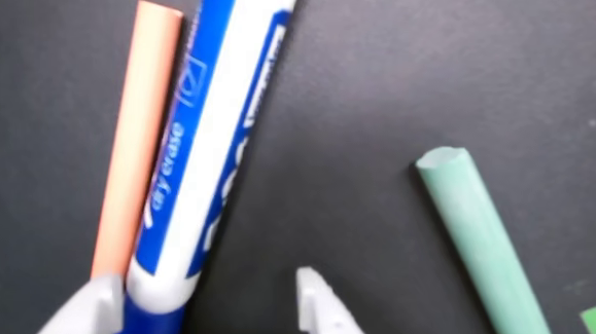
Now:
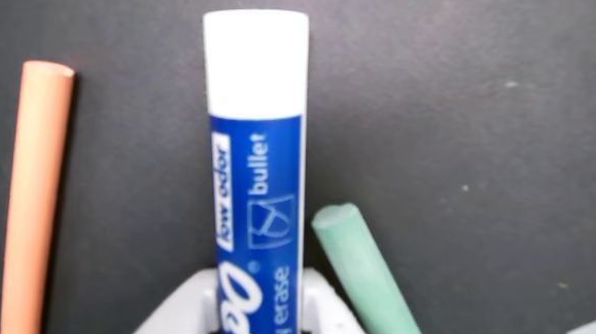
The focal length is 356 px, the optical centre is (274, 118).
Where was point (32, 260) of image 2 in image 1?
[129, 204]
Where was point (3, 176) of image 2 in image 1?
[102, 122]
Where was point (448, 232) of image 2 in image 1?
[571, 171]
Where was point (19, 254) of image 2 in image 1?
[117, 197]
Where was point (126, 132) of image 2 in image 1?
hidden
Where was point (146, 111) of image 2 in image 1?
hidden
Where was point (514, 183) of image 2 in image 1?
out of view
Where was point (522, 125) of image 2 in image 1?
out of view
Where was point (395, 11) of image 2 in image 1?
out of view
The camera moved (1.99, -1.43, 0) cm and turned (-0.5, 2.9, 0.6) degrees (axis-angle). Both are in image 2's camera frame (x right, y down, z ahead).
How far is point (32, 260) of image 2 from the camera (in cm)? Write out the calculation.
Same point in image 1: (129, 204)
Lens distortion: small
Corrected for the turn = (129, 204) rotated by (0.5, -2.9, -0.6) degrees = (109, 204)
Parallax in x = 109 - 32 = 77 px
Pixels from centre = 109 - 274 = -165 px
Depth = (focal length * move right - pixels from centre * move ahead) / parallax = (356 * 1.99 - (-165) * 0) / 77 = (708.44 - 0) / 77 = 708.44 / 77 = 9.2 cm
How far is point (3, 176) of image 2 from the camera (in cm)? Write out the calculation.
Same point in image 1: (102, 122)
Lens distortion: small
Corrected for the turn = (102, 122) rotated by (0.5, -2.9, -0.6) degrees = (79, 121)
Parallax in x = 79 - 3 = 76 px
Pixels from centre = 79 - 274 = -195 px
Depth = (focal length * move right - pixels from centre * move ahead) / parallax = (356 * 1.99 - (-195) * 0) / 76 = (708.44 - 0) / 76 = 708.44 / 76 = 9.3 cm
